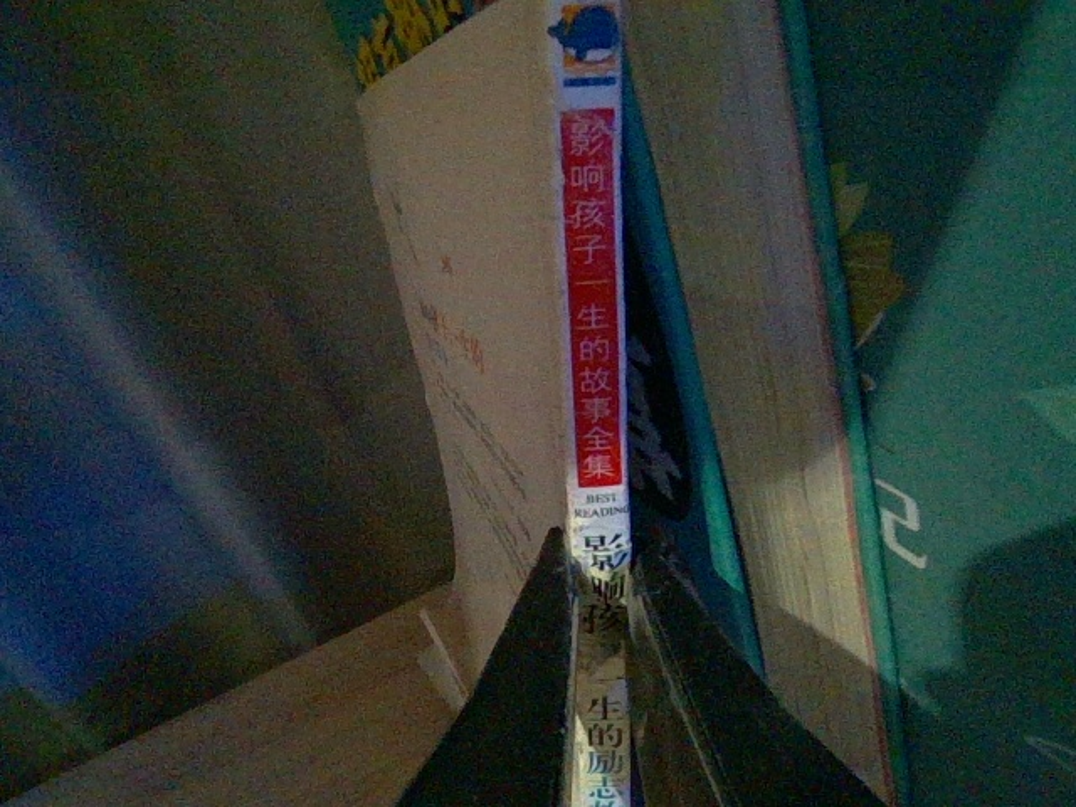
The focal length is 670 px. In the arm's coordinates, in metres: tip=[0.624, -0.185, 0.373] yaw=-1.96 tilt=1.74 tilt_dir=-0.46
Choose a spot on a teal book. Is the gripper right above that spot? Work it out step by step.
Teal book: at (959, 422)
Spot straight below the gripper: (596, 554)
Offset right in the image: about 0.052 m
Offset up in the image: about -0.007 m (as if seen from straight overhead; perspective puts the point's pixel above the landing spot)
Image right, in the arm's axes = (cos(yaw), sin(yaw)) = (cos(-1.96), sin(-1.96)) = (-0.379, -0.925)
Image up, in the arm's axes = (-sin(yaw), cos(yaw)) = (0.925, -0.379)
Move = offset right * image right + offset up * image up = 0.052 * (-0.379, -0.925) + (-0.007) * (0.925, -0.379) = (-0.026, -0.045) m
Goal = tip + move = (0.624, -0.185) + (-0.026, -0.045) = (0.598, -0.230) m
Distance to move = sqrt((-0.026)^2 + (-0.045)^2) = 0.052 m
Lined up (within 0.02 m)? 0.052 >= 0.02, so no
